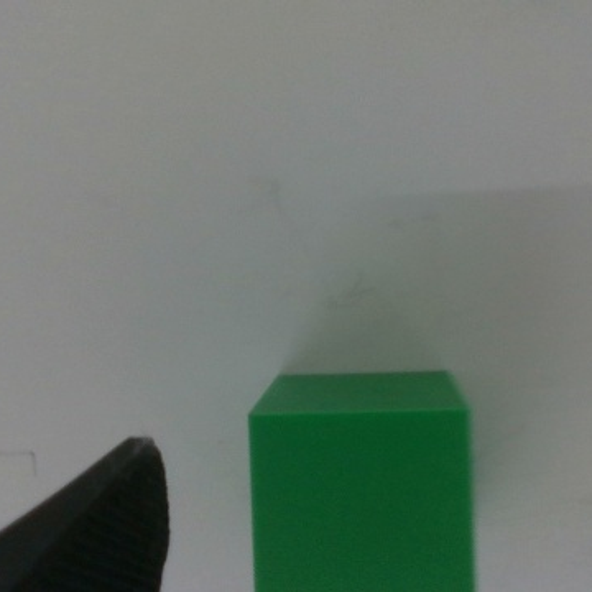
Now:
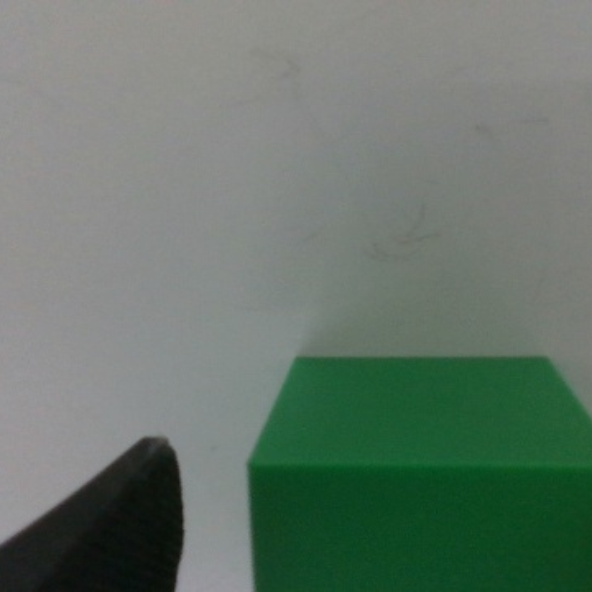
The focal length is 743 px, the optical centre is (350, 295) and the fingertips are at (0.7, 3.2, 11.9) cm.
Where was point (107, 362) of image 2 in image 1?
[146, 381]
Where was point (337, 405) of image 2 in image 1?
[305, 394]
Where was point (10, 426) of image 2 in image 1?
[76, 429]
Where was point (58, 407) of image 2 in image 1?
[110, 414]
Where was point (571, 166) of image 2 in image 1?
[454, 246]
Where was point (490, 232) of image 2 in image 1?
[405, 288]
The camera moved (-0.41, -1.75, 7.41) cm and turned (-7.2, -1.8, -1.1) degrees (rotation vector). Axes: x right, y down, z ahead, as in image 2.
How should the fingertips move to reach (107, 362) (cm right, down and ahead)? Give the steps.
Match in image 1: (146, 381)
Lens distortion: small
Without the rotation = (146, 381) rotated by (7.2, 1.8, 1.1) degrees = (171, 283)
Parallax in y = 283 - 362 = -79 px
Pixels from centre = 283 - 295 = -12 px
Depth = (focal length × move down - pixels from centre × move ahead) / parallax = (743 × (-1.75) - (-12) × 7.41) / (-79) = (-1300.25 - (-88.92)) / (-79) = -1211.33 / (-79) = 15.3 cm
Right of the camera = (x - centre x) × depth / focal length = (107 - 350) × 15.3 / 743 = -5.0 cm
Down from the camera = (y - centre y) × depth / focal length = (362 - 295) × 15.3 / 743 = 1.4 cm
From the fingertips = (right, down, depth) - fingertips = (-5.0, 1.4, 15.3) - (0.7, 3.2, 11.9) = (-5.7, -1.8, 3.4) cm
Would closing now pinch that exact spot? no
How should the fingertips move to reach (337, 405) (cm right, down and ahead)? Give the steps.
Match in image 1: (305, 394)
Lens distortion: small
Without the rotation = (305, 394) rotated by (7.2, 1.8, 1.1) degrees = (328, 299)
Parallax in y = 299 - 405 = -106 px
Pixels from centre = 299 - 295 = 4 px
Depth = (focal length × move down - pixels from centre × move ahead) / parallax = (743 × (-1.75) - 4 × 7.41) / (-106) = (-1300.25 - 29.64) / (-106) = -1329.89 / (-106) = 12.5 cm
Right of the camera = (x - centre x) × depth / focal length = (337 - 350) × 12.5 / 743 = -0.2 cm
Down from the camera = (y - centre y) × depth / focal length = (405 - 295) × 12.5 / 743 = 1.9 cm
From the fingertips = (right, down, depth) - fingertips = (-0.2, 1.9, 12.5) - (0.7, 3.2, 11.9) = (-0.9, -1.3, 0.6) cm
Would closing now pinch that exact spot? maybe
